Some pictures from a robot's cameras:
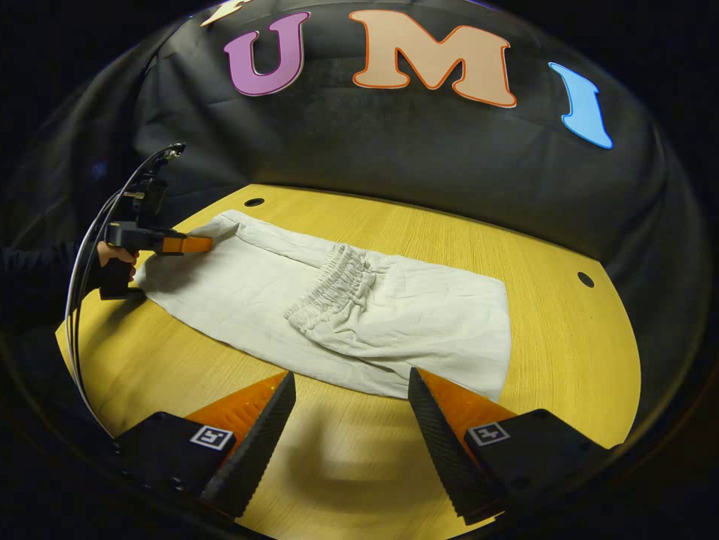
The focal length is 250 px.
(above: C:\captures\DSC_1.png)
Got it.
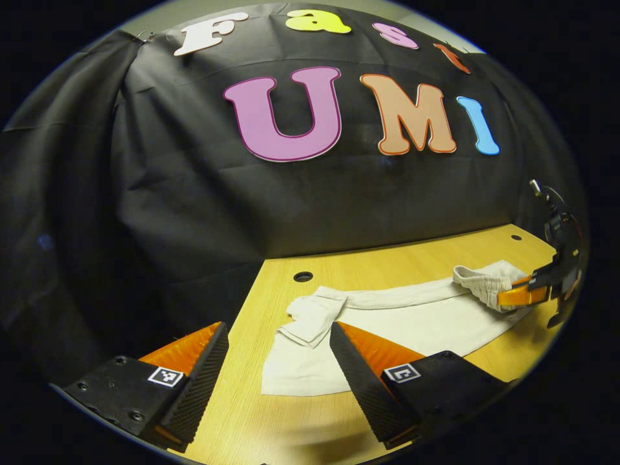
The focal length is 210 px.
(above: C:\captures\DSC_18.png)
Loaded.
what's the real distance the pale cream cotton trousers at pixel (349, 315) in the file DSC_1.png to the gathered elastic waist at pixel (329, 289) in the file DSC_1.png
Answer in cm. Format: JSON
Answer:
{"value_cm": 4.2}
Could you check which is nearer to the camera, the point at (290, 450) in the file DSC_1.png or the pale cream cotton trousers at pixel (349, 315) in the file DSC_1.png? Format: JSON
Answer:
{"value": "point at (290, 450) in the file DSC_1.png"}
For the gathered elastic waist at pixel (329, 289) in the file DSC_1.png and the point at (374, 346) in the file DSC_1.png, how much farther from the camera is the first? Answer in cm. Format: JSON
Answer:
{"value_cm": 4.5}
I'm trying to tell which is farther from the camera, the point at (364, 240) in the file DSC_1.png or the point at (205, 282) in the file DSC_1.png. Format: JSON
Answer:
{"value": "point at (364, 240) in the file DSC_1.png"}
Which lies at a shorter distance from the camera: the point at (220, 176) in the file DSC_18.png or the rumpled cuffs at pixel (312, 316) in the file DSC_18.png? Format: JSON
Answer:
{"value": "rumpled cuffs at pixel (312, 316) in the file DSC_18.png"}
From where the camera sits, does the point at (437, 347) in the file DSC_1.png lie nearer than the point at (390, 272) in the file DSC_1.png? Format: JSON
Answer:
{"value": true}
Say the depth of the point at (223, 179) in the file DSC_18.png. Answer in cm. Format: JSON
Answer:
{"value_cm": 52.6}
